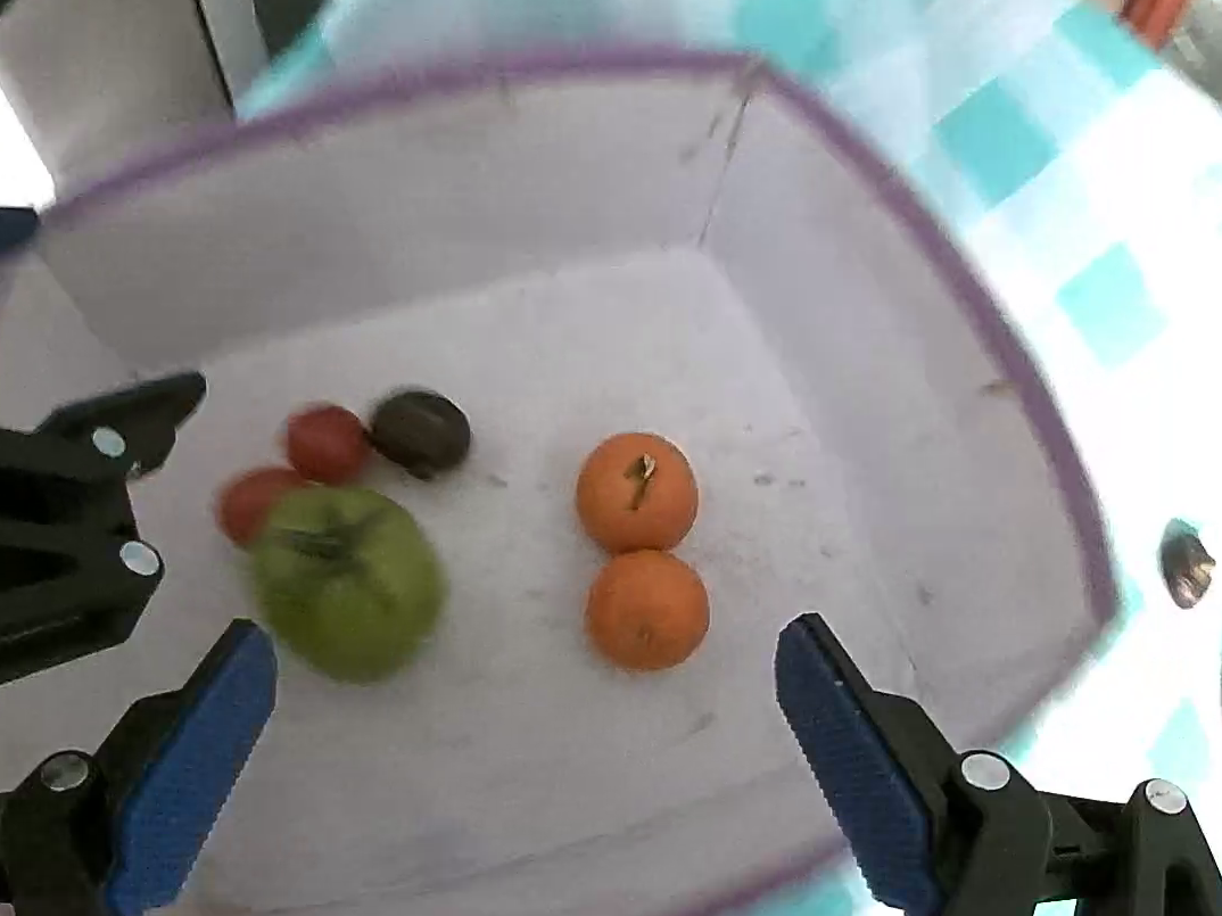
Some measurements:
In terms of distance to the camera, between the big green fruit at [344, 568] and the red fruit at [325, 439] the larger belongs to the red fruit.
The real-world width of the orange fruit at [647, 603] is close to 4.6 cm.
The orange fruit at [647, 603] lies at roughly 25.0 cm from the camera.
